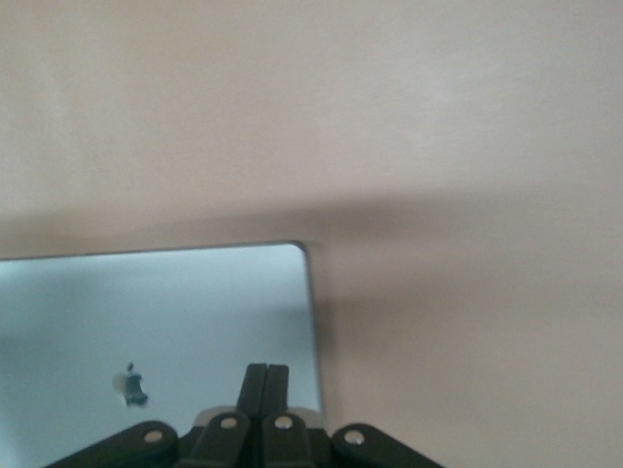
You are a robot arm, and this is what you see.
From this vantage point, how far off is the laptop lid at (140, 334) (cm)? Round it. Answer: about 33 centimetres
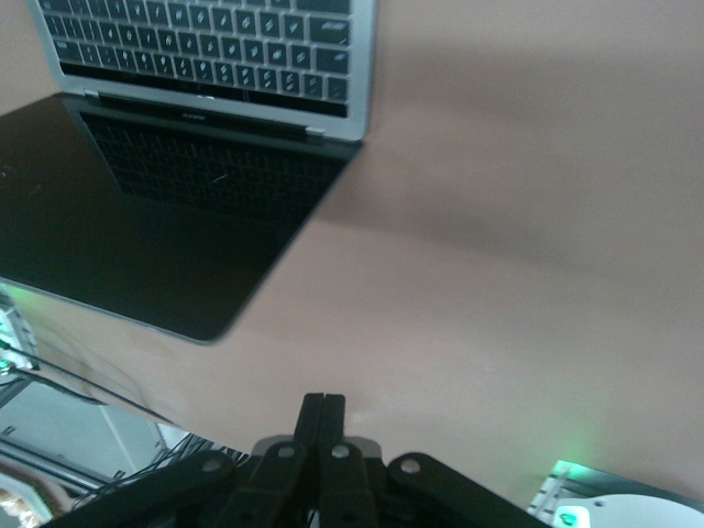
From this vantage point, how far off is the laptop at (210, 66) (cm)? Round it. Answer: about 33 centimetres
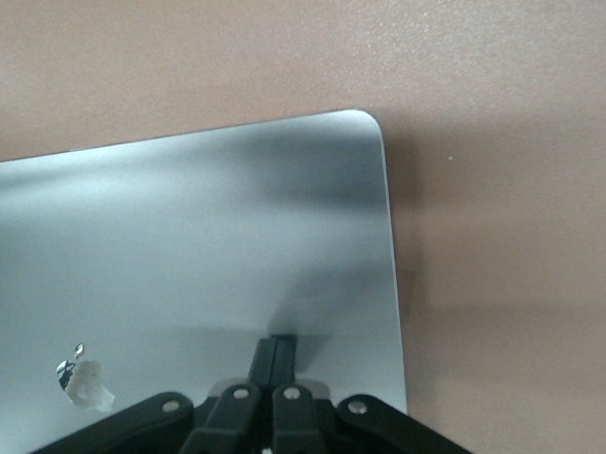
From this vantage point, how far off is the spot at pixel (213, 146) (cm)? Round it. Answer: about 14 centimetres
